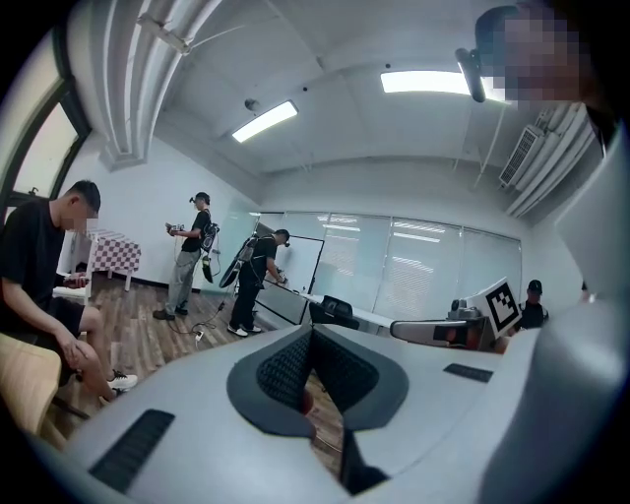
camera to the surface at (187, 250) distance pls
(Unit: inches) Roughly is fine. Approx. 62 in
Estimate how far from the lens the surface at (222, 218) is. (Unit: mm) Approx. 2920 mm
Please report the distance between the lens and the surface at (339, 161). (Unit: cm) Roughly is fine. Approx. 274 cm
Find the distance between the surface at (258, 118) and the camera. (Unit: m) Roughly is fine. Approx. 1.50 m
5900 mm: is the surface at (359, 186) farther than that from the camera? No
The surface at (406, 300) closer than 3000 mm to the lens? Yes
